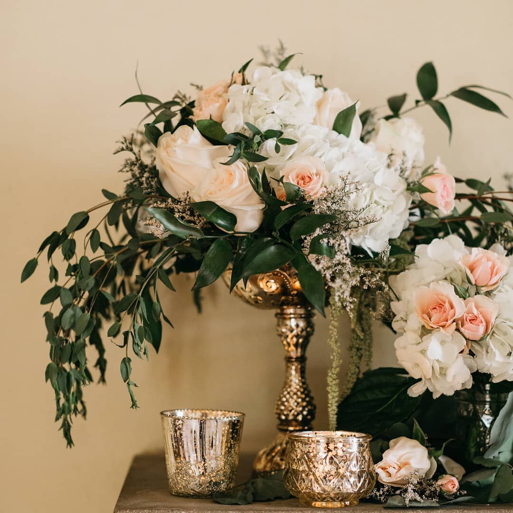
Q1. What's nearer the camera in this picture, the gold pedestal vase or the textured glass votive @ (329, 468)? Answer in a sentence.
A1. It looks like the textured glass votive is nearer.

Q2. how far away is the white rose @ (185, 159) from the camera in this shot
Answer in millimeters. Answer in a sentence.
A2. Its depth is about 873 millimeters.

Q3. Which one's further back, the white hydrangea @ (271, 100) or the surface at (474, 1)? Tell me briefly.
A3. Looks like the surface at (474, 1).

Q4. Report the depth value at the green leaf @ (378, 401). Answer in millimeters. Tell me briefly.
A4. About 963 millimeters.

